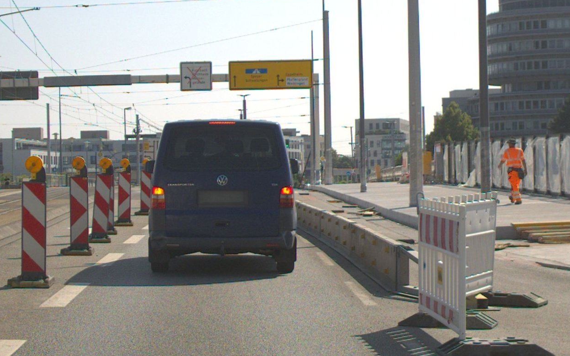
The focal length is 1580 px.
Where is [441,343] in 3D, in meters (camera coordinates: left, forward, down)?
(-1.27, 12.82, 1.34)

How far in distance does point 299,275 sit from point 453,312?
7.01 metres

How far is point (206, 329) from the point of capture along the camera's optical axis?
13.7 metres

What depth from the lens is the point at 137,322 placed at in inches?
558

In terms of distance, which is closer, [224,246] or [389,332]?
[389,332]

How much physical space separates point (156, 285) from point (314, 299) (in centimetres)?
232

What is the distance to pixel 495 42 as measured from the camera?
31.5 m

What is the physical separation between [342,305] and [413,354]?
4.14 meters

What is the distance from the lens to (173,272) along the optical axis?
19.6 m

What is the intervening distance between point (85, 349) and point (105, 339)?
0.81m

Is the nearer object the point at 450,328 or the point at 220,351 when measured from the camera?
the point at 220,351

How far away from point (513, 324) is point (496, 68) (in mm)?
17540

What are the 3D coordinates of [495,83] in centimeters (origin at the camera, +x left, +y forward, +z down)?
(-420, 3150, -187)

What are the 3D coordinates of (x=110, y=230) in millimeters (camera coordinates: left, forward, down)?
(3087, 27799, 931)

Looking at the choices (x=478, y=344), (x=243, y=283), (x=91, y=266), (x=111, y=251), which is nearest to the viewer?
(x=478, y=344)

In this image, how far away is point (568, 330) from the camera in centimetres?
1396

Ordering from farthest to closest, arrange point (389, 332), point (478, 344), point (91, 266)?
point (91, 266), point (389, 332), point (478, 344)

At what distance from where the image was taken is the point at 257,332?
13.5 metres

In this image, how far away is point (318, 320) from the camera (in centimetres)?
1449

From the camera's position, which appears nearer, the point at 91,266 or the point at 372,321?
the point at 372,321

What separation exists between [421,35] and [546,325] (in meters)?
28.7

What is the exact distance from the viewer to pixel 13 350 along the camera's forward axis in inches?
474

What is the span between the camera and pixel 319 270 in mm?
20883
